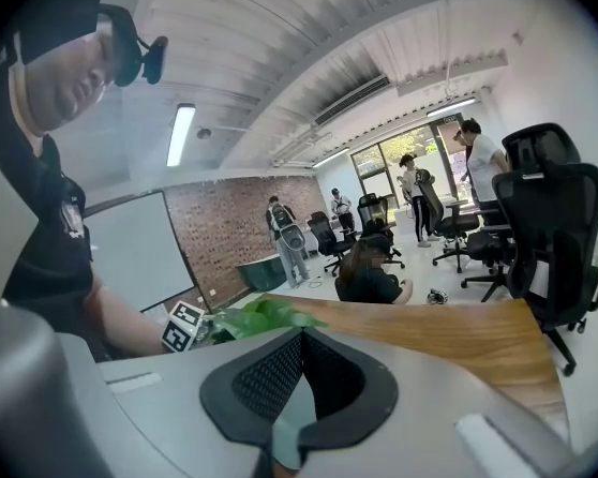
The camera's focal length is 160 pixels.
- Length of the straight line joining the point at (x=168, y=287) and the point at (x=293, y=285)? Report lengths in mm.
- 1964 millimeters.
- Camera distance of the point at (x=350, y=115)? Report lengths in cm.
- 239.1 centimeters.
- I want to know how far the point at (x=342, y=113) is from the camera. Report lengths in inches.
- 88.1 inches.
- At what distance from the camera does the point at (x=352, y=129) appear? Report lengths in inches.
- 143.2 inches.
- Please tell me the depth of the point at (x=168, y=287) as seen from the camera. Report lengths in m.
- 1.146 meters.
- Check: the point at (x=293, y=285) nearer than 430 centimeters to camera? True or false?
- True.
